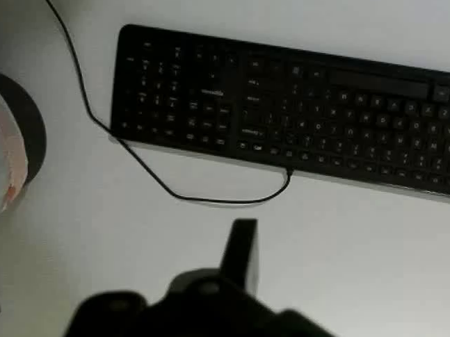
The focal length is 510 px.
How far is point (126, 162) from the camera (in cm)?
66.2
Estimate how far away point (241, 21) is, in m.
0.594
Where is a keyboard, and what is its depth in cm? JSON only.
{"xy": [307, 114], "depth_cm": 59.3}
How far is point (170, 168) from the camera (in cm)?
65.4
